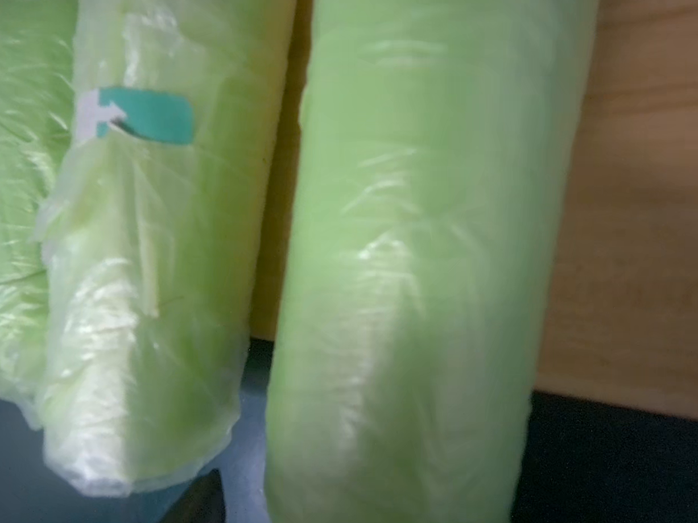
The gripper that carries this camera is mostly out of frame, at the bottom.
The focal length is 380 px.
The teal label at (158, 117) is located 3.8 inches from the end effector's fingertips.
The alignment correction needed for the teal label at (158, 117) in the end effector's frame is 1.7 inches to the left and 3.2 inches up.
